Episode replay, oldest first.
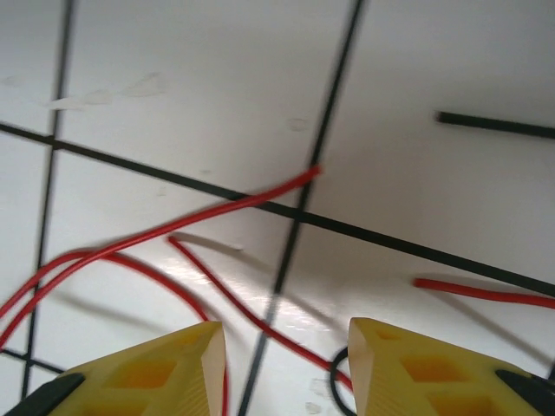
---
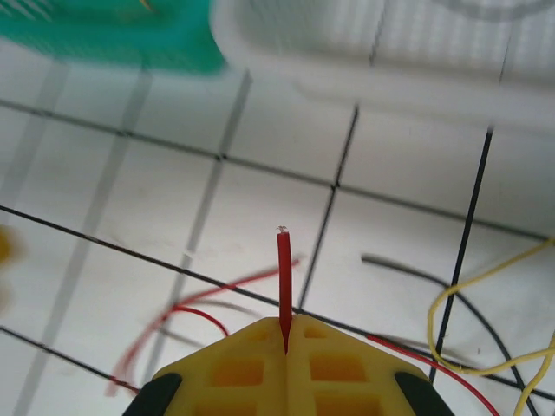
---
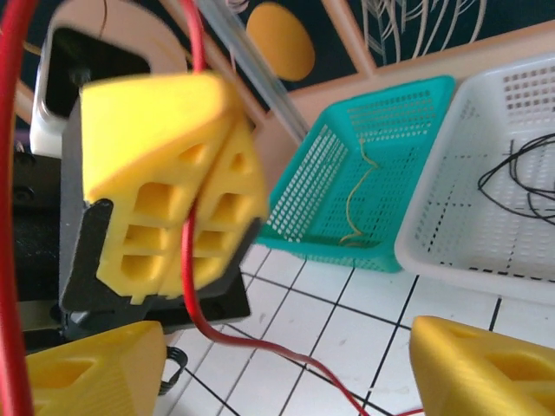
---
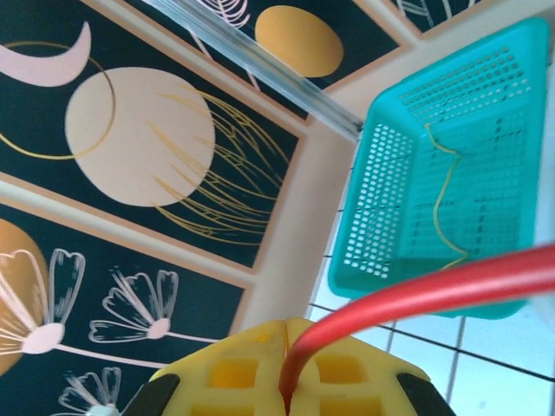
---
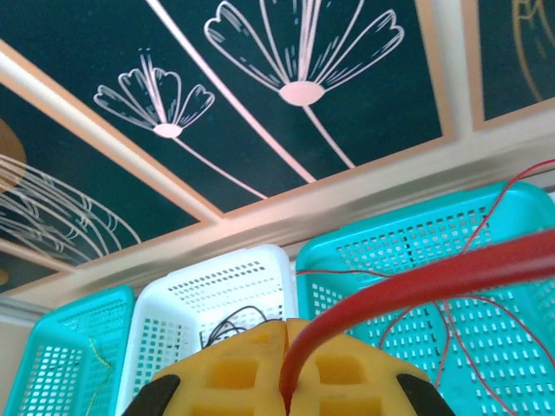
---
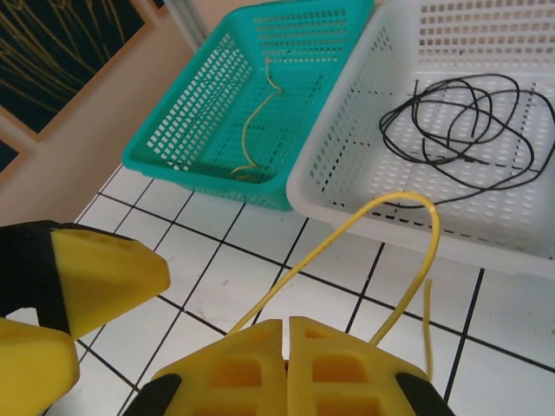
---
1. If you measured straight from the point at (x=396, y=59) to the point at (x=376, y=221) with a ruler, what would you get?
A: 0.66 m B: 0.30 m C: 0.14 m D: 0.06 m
B
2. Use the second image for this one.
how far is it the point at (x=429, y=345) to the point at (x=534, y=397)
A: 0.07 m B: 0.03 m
A
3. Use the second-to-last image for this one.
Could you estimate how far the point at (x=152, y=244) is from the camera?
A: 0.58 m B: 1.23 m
A
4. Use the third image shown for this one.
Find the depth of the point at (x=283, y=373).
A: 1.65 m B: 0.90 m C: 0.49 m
C
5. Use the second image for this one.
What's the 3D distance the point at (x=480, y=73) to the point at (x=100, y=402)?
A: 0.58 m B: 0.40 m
B
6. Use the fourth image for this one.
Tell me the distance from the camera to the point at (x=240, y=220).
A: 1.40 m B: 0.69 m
B
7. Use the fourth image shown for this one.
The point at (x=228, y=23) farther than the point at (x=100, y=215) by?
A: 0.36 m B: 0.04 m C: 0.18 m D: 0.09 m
D
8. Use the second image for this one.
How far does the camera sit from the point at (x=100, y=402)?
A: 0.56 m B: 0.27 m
B
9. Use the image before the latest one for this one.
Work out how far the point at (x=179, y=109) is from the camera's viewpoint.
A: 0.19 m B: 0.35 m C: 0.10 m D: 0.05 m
B
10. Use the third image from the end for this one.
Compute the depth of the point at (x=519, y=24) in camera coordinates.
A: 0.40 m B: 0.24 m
A
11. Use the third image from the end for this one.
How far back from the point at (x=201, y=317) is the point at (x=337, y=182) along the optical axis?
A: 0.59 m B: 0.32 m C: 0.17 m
C
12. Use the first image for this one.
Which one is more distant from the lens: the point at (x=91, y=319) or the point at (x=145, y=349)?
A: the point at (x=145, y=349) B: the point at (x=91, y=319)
B
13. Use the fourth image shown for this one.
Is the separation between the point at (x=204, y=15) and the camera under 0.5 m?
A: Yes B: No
B
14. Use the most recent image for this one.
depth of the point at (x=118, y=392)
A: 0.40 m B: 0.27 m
A
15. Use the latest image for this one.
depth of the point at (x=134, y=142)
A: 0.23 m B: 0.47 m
B
